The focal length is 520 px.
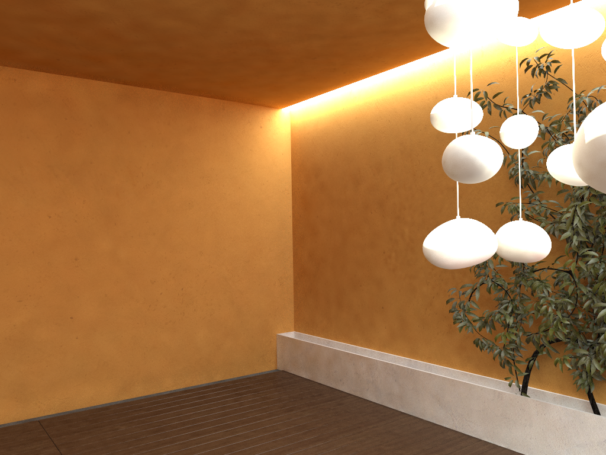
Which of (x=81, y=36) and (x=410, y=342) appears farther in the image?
(x=410, y=342)

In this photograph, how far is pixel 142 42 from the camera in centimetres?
396

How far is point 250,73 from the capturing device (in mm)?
4765

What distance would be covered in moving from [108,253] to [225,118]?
1.90 m

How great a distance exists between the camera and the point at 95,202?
486cm

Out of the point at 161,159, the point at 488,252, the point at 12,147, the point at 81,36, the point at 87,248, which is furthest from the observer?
the point at 161,159

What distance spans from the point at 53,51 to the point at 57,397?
292 cm

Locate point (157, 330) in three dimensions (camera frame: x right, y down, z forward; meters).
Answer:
(-1.44, 1.01, 5.18)

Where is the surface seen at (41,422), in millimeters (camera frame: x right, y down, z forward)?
(-2175, 1619, 4358)

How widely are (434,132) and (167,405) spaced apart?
338 centimetres

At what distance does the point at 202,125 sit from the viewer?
5.52m

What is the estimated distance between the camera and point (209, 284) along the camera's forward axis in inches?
218

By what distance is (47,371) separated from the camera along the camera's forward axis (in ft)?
15.0

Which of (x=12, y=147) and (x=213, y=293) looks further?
(x=213, y=293)

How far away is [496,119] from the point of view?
158 inches

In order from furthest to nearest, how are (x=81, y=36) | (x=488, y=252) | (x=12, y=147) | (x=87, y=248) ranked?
1. (x=87, y=248)
2. (x=12, y=147)
3. (x=81, y=36)
4. (x=488, y=252)

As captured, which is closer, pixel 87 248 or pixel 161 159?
pixel 87 248

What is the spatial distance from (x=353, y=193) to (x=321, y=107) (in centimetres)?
108

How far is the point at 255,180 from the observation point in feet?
19.3

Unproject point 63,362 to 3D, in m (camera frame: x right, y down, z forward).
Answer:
(-2.13, 1.20, 4.66)

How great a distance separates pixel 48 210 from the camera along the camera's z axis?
15.2 feet

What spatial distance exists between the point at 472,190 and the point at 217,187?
2.68 metres

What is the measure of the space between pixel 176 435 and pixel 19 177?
2.53m
